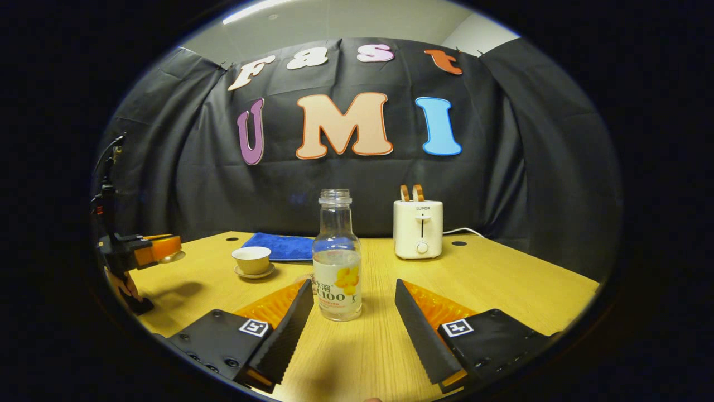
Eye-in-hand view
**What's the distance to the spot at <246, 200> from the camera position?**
around 69.0 centimeters

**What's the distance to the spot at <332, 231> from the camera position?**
around 20.1 centimeters

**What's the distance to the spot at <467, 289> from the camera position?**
around 24.5 centimeters

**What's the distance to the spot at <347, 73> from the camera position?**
around 61.8 centimeters

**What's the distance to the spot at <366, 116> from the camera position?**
around 62.5 centimeters

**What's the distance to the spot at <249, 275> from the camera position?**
around 28.5 centimeters

